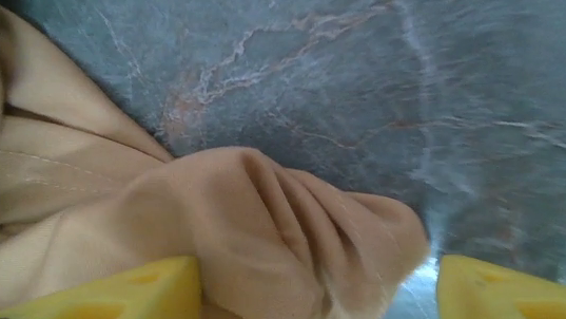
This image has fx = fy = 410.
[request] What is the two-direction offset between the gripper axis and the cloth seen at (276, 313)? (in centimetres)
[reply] left by 0.9 cm; down by 0.2 cm
